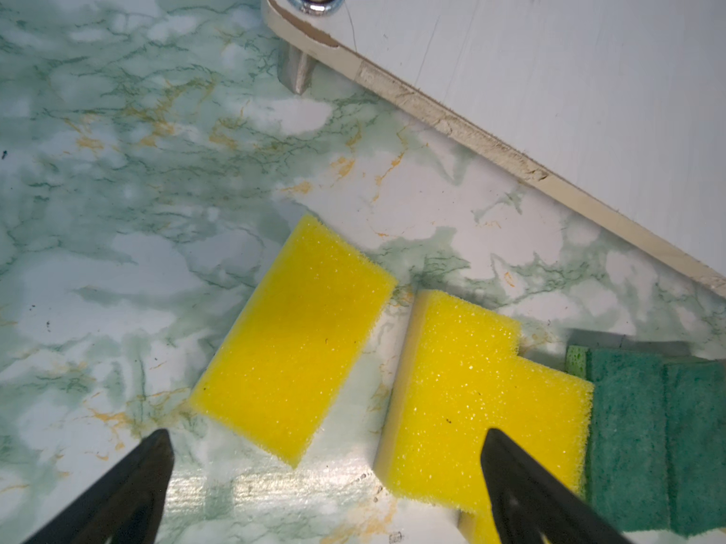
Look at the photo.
Question: Should the end effector go left or right so it's aligned with the yellow sponge at (288,353)? Tell me briefly.
Answer: I'm going with left.

Question: How far forward is the green sponge at (701,430), measured from the fingertips along where the gripper points in cm? Tell me briefly.
Answer: Close to 9.9 centimeters.

Question: Must the jaws be moved left so they line up with the green sponge at (701,430)?
Answer: No.

Question: The yellow sponge at (288,353) — how far ahead of the fingertips along the approach axis in cm? Tell me briefly.
Answer: 7.6 centimeters or so.

